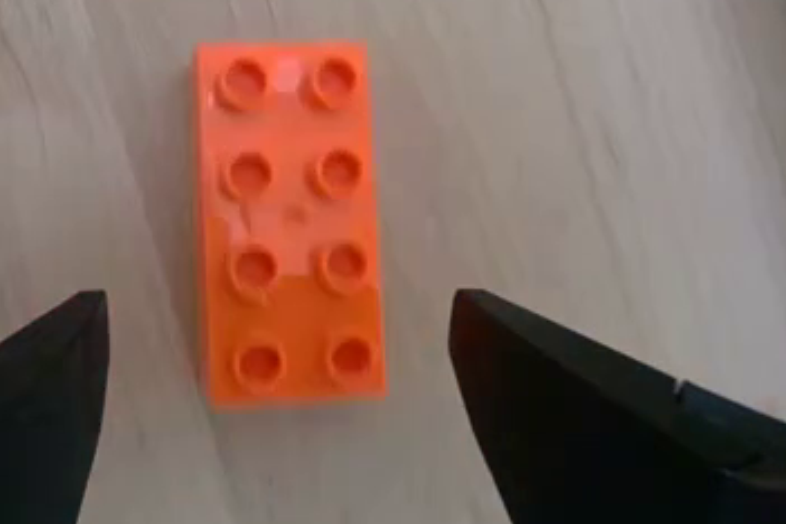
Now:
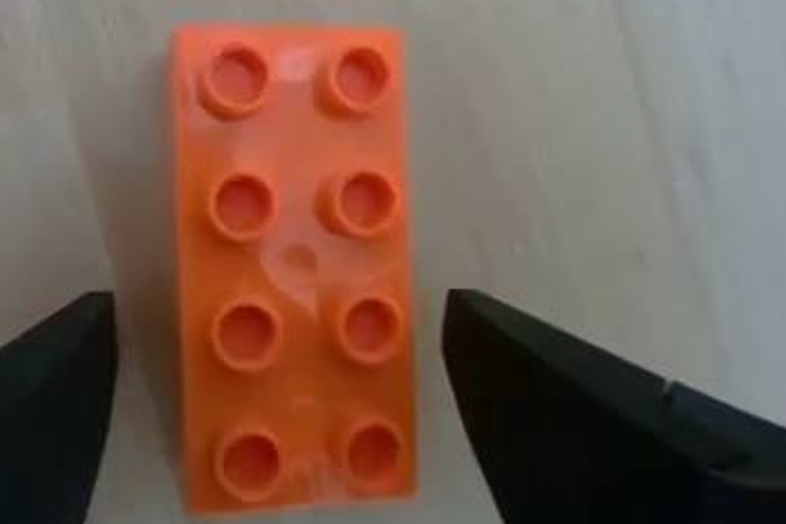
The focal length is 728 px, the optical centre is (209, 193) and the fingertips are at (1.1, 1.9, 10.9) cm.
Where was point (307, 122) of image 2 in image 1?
[296, 113]
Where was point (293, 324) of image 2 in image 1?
[289, 264]
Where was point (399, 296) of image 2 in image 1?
[368, 242]
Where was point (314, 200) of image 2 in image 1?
[303, 171]
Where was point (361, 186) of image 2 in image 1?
[338, 161]
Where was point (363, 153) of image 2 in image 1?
[339, 135]
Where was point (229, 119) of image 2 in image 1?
[238, 113]
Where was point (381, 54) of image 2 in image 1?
[351, 62]
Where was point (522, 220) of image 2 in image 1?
[468, 191]
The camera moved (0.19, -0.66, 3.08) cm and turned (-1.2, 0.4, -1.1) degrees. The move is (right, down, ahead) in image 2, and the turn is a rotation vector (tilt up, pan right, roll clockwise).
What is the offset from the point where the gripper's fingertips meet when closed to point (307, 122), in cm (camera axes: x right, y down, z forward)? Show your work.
Match in image 1: (296, 113)
Lens distortion: small, but the point shifts too little to triangulate reliably
Estimated depth ~ 9.0 cm
Right of the camera = (x - centre x) * depth / focal length = (307 - 209) * 9.0 / 728 = 1.2 cm
Down from the camera = (y - centre y) * depth / focal length = (122 - 193) * 9.0 / 728 = -0.9 cm
From the fingertips = (right, down, depth) - fingertips = (1.2, -0.9, 9.0) - (1.1, 1.9, 10.9) = (0.1, -2.8, -1.9) cm
Between the fingers? no
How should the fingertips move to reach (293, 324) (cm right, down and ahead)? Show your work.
Match in image 1: (289, 264)
Lens distortion: small
Without the rotation = (289, 264) rotated by (1.2, -0.4, 1.1) degrees = (282, 250)
Disparity in y = 250 - 324 = -74 px
Pixels from centre = 250 - 193 = 57 px
Depth = (focal length * move down - pixels from centre * move ahead) / disparity = (728 * (-0.66) - 57 * 3.08) / (-74) = (-480.48 - 175.56) / (-74) = -656.04 / (-74) = 8.9 cm
Right of the camera = (x - centre x) * depth / focal length = (293 - 209) * 8.9 / 728 = 1.0 cm
Down from the camera = (y - centre y) * depth / focal length = (324 - 193) * 8.9 / 728 = 1.6 cm
From the fingertips = (right, down, depth) - fingertips = (1.0, 1.6, 8.9) - (1.1, 1.9, 10.9) = (-0.1, -0.3, -2.0) cm
Between the fingers? yes
